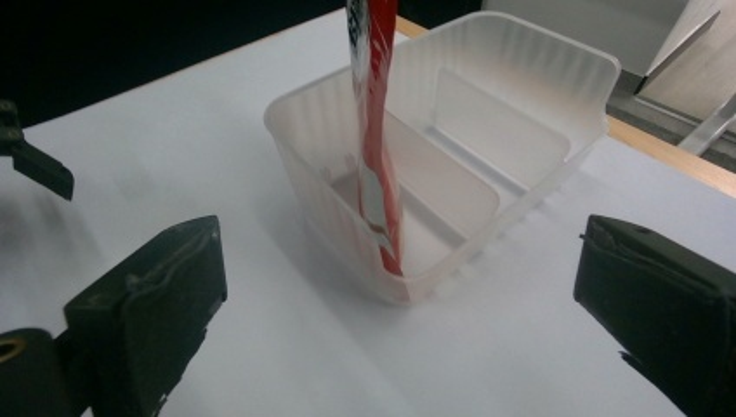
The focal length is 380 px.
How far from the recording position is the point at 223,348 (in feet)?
0.78

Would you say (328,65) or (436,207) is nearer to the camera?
(436,207)

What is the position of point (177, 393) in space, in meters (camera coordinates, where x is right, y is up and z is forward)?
(-0.112, -0.110, 0.221)

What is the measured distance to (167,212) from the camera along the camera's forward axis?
1.013 ft

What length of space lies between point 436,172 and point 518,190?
8.9 cm

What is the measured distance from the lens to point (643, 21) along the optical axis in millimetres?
1351

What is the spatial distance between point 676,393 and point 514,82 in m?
0.32

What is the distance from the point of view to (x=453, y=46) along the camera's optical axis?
328mm

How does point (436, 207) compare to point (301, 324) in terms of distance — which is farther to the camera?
point (436, 207)

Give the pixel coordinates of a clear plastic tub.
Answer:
(554, 79)

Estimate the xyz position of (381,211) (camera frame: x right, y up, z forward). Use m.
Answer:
(0.006, -0.001, 0.171)

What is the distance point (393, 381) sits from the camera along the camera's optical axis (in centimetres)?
22.4

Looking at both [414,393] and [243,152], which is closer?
[414,393]

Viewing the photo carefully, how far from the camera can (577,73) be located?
295 millimetres

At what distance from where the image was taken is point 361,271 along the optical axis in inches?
10.22

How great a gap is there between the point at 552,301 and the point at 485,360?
0.214ft

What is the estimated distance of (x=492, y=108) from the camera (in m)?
0.30

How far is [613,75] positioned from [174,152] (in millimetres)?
376
